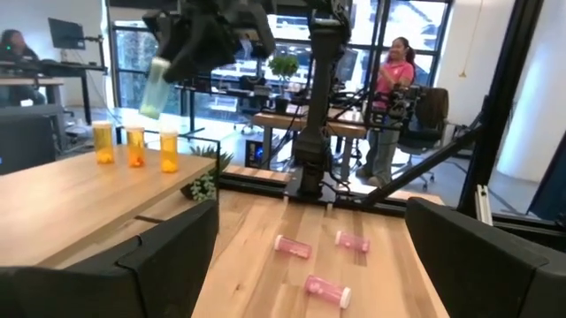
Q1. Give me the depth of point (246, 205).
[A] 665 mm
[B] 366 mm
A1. [A]

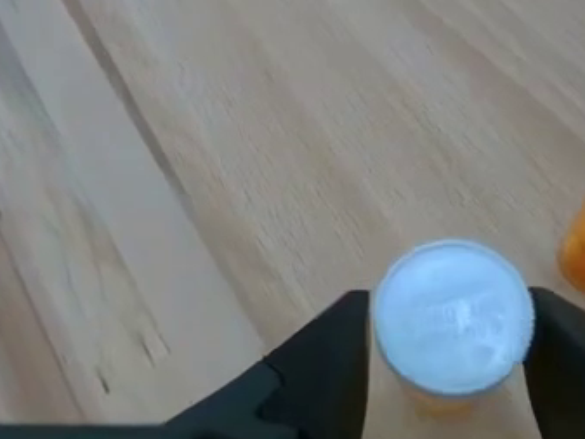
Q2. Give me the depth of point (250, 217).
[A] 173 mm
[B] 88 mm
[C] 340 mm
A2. [A]

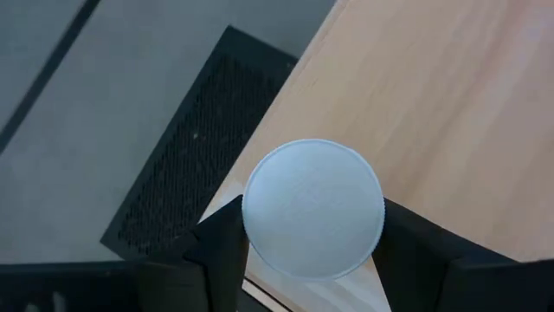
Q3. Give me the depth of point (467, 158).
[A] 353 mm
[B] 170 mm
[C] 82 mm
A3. [B]

